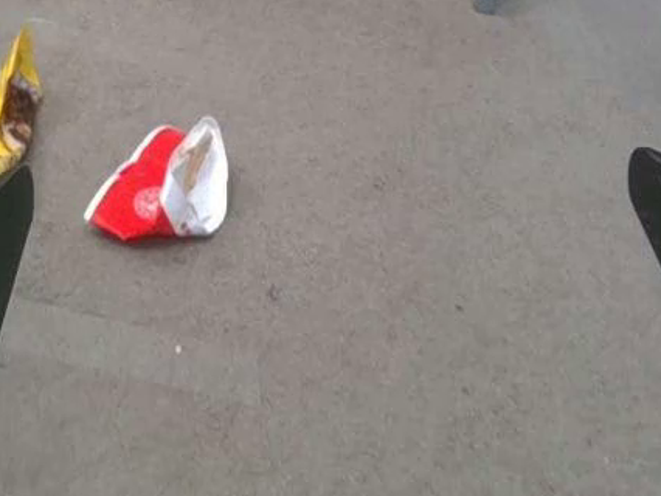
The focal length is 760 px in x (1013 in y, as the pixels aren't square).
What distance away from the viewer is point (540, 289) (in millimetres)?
779

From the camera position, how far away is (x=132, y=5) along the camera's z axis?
1.028 metres

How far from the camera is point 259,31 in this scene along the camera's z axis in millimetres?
1037

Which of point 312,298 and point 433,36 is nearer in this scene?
point 312,298

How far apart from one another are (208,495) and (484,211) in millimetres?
431

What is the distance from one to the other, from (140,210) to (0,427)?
213 mm

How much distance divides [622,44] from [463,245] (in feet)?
1.871

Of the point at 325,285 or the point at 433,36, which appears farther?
the point at 433,36

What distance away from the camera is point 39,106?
83.2 cm

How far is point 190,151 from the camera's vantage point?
73.4 cm

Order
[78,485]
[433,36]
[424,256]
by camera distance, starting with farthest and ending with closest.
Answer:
[433,36] → [424,256] → [78,485]

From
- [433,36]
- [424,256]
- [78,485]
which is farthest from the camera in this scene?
[433,36]

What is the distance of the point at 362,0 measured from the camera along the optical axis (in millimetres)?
1149

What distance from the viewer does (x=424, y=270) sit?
0.764 metres

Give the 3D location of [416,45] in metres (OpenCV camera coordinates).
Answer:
(0.123, -0.218, 1.084)

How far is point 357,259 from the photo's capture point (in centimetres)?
75.6

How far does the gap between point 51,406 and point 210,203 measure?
234mm

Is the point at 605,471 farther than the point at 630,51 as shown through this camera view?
No

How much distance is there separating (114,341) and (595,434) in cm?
40.5

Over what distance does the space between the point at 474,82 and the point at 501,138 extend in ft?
0.343

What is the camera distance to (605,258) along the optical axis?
83.3 centimetres

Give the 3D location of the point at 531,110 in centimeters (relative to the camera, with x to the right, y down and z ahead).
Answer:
(26.6, -13.8, 101.9)

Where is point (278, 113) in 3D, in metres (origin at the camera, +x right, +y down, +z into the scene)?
(-0.063, -0.122, 0.907)
